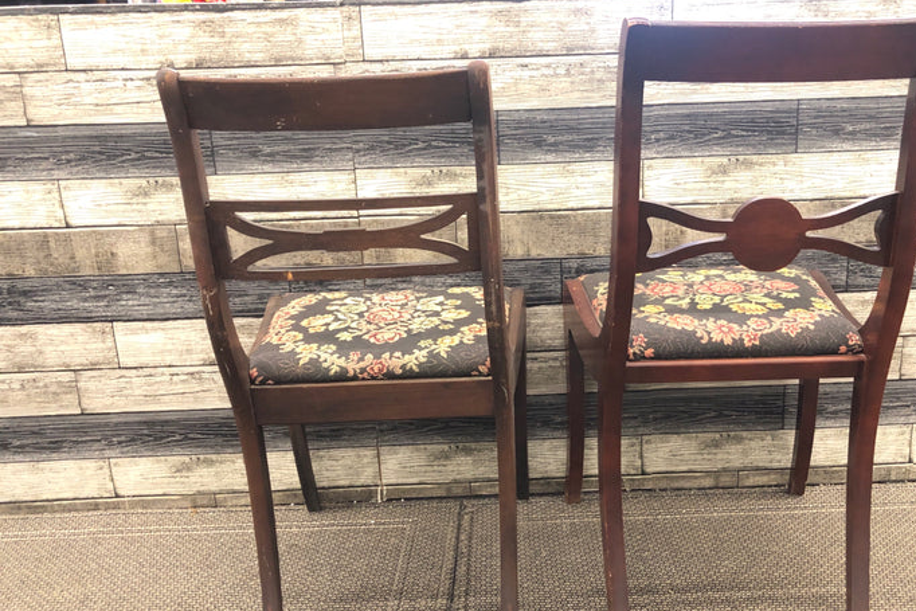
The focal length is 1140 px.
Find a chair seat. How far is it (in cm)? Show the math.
Position in the image: (729, 314)
Edge pixels: (590, 301), (856, 325)
Span in pixels = √((856 − 590)² + (325 − 301)²) = 267 px
Real span ≈ 39.3 cm
Depth = focal length × real span ÷ span in pixels = 1140 × 39.3 ÷ 267 = 167.8 cm
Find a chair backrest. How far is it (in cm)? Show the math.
Position in the image: (337, 239)
Edge pixels: (181, 180), (496, 188)
Span in pixels = √((496 − 181)² + (188 − 180)²) = 315 px
Real span ≈ 40.7 cm
Depth = focal length × real span ÷ span in pixels = 1140 × 40.7 ÷ 315 = 147.3 cm
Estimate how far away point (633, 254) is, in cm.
154.4
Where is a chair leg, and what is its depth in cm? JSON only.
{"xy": [860, 497], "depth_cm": 170.8}
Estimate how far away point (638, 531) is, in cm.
200.6
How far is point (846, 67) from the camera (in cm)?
143.2
